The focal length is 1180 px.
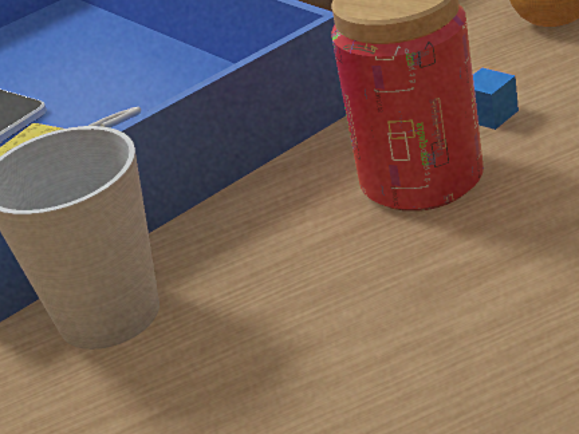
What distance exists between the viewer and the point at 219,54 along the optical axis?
93.6 cm

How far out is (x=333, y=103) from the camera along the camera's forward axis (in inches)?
32.18

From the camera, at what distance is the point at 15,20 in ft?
3.541

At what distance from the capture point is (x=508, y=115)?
0.783 meters

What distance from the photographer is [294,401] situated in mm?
600

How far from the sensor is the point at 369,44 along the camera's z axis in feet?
2.156

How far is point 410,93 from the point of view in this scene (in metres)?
0.663

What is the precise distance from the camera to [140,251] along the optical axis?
647 mm

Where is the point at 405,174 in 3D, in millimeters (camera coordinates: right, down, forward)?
(69, -25, 696)

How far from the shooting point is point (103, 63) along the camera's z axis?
3.178 ft
